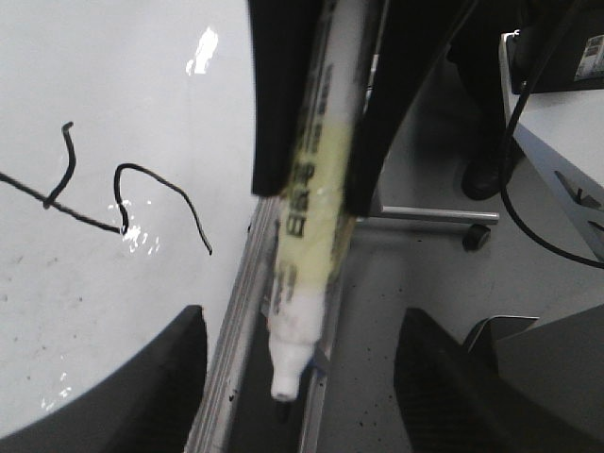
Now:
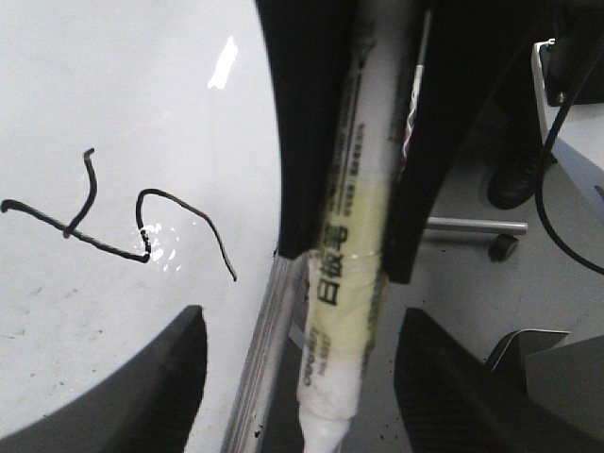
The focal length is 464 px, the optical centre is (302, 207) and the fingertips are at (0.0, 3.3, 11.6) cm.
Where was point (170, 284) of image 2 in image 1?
[148, 256]
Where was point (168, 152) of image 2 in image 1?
[146, 129]
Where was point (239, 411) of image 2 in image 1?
[214, 376]
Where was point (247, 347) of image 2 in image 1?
[222, 317]
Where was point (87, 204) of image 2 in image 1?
[66, 176]
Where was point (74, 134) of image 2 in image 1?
[53, 108]
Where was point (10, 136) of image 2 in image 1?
out of view
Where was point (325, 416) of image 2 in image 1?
[291, 340]
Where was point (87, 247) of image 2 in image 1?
[66, 218]
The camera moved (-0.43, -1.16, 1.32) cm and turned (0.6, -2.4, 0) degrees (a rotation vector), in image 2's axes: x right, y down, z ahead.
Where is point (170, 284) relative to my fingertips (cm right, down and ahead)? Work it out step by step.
Match in image 1: (148, 256)
Lens distortion: small
With the camera's turn undone = (148, 256) rotated by (-0.6, 2.4, 0) degrees = (169, 260)
Shift in y = 260 - 284 = -24 px
Pixels from centre = 260 - 207 = 53 px
Depth = (focal length · move down - pixels from centre · move ahead) / shift = (464 · (-1.16) - 53 · 1.32) / (-24) = (-538.24 - 69.96) / (-24) = -608.2 / (-24) = 25.3 cm
Right of the camera = (x - centre x) · depth / focal length = (170 - 302) · 25.3 / 464 = -7.2 cm
Down from the camera = (y - centre y) · depth / focal length = (284 - 207) · 25.3 / 464 = 4.2 cm
From the fingertips = (right, down, depth) - fingertips = (-7.2, 4.2, 25.3) - (0.0, 3.3, 11.6) = (-7.2, 0.9, 13.7) cm
Is that point where the fingertips would close? no
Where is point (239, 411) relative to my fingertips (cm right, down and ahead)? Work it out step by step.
Match in image 1: (214, 376)
Lens distortion: small
With the camera's turn undone = (214, 376) rotated by (-0.6, 2.4, 0) degrees = (234, 380)
Shift in y = 380 - 411 = -31 px
Pixels from centre = 380 - 207 = 173 px
Depth = (focal length · move down - pixels from centre · move ahead) / shift = (464 · (-1.16) - 173 · 1.32) / (-31) = (-538.24 - 228.36) / (-31) = -766.6 / (-31) = 24.7 cm
Right of the camera ≈ -3.3 cm
Down from the camera ≈ 10.7 cm
From the fingertips = (right, down, depth) - fingertips = (-3.3, 10.7, 24.7) - (0.0, 3.3, 11.6) = (-3.3, 7.4, 13.1) cm
Is that point where the fingertips would close? no
